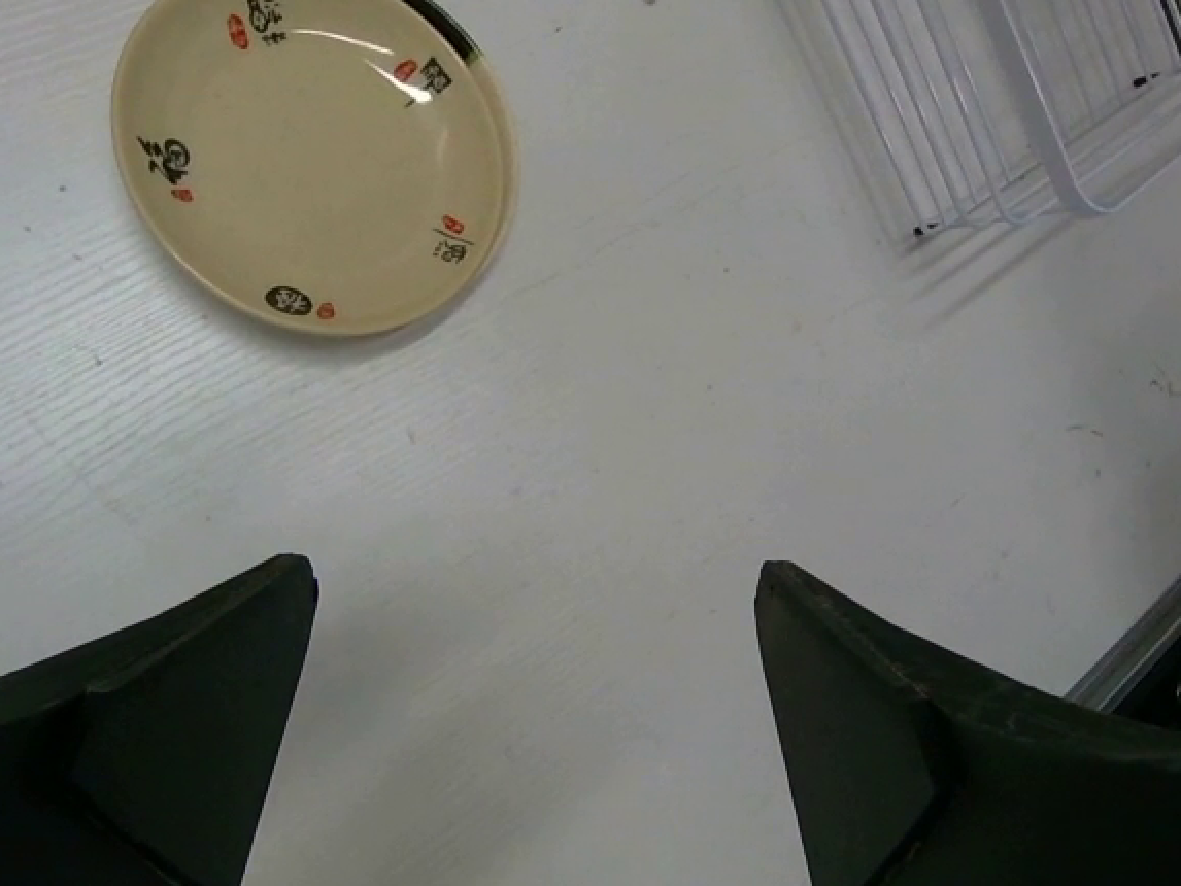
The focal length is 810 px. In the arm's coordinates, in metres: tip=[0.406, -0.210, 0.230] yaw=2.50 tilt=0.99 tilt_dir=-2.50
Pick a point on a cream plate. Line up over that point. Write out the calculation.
Cream plate: pixel (312, 132)
Spot straight below the gripper: (352, 546)
Gap right in the image: about -0.020 m
Gap up in the image: about 0.176 m
Image right, in the arm's axes = (cos(yaw), sin(yaw)) = (cos(2.50), sin(2.50)) = (-0.801, 0.598)
Image up, in the arm's axes = (-sin(yaw), cos(yaw)) = (-0.598, -0.801)
Move = gap right * image right + gap up * image up = -0.020 * (-0.801, 0.598) + 0.176 * (-0.598, -0.801) = (-0.089, -0.153) m
Goal = tip + move = (0.406, -0.210) + (-0.089, -0.153) = (0.317, -0.363) m
Distance to move = sqrt((-0.089)^2 + (-0.153)^2) = 0.177 m
Lined up before moving (within 0.02 m)? 0.177 >= 0.02, so no
